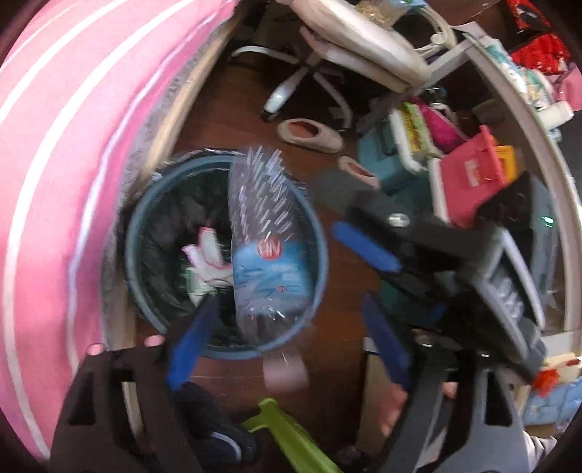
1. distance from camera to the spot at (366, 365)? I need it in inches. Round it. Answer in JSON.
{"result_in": 25}
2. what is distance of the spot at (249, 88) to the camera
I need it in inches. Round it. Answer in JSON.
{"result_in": 28}
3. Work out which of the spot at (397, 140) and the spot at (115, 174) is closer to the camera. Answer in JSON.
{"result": "spot at (115, 174)"}
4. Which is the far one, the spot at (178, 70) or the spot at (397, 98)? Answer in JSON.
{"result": "spot at (397, 98)"}
